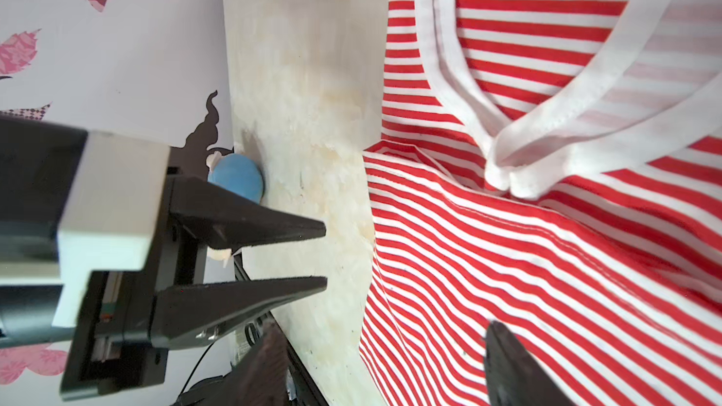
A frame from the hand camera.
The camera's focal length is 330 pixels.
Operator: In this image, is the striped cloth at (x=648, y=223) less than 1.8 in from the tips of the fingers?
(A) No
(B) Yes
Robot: (A) No
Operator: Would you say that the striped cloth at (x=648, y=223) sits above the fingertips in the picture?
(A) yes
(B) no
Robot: (A) yes
